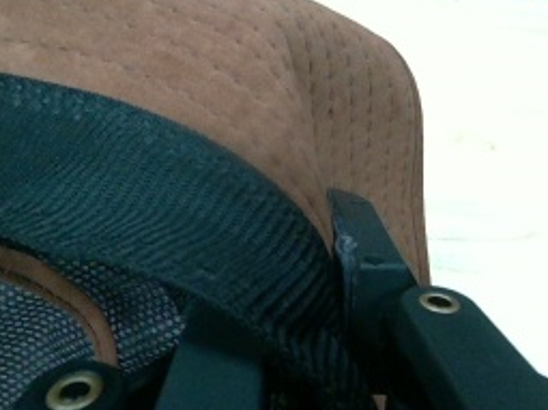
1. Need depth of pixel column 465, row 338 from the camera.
6.4 centimetres
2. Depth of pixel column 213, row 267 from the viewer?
7.0 centimetres
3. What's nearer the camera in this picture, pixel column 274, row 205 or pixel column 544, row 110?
pixel column 274, row 205
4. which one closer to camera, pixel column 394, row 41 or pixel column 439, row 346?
pixel column 439, row 346
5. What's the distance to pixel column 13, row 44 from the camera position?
8.7 centimetres
